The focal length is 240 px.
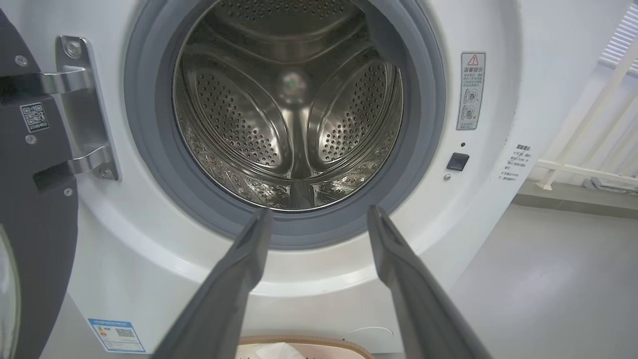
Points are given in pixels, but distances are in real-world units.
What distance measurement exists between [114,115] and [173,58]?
0.283 ft

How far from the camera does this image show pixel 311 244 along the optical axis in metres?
0.353

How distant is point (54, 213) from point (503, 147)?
0.453 meters

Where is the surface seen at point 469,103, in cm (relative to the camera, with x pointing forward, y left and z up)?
(25.3, -15.8, 9.4)

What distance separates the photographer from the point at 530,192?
1.346 m

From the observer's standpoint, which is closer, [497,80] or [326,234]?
[497,80]

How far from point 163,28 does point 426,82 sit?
252mm

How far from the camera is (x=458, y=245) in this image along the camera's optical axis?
0.343 m

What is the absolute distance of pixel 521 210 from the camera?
1.344 meters

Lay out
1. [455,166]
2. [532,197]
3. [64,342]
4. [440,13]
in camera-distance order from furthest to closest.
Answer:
[532,197] → [64,342] → [455,166] → [440,13]

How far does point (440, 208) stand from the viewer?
32.5 centimetres

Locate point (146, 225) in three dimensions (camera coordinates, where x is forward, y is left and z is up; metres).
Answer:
(0.321, 0.233, -0.045)

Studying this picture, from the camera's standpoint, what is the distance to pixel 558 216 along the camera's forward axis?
1.352 m

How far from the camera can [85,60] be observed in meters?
0.209

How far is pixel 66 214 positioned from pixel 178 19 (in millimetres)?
209

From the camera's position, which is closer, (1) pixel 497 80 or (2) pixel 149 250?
(1) pixel 497 80

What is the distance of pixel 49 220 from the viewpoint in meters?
0.200

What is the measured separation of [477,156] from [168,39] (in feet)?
1.129

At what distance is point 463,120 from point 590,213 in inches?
74.25

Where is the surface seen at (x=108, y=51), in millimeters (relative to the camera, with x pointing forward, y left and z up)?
(212, 195, 130)

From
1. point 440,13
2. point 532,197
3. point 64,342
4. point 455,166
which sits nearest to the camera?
point 440,13

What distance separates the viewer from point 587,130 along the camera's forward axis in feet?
4.099

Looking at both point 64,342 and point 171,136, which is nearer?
point 171,136
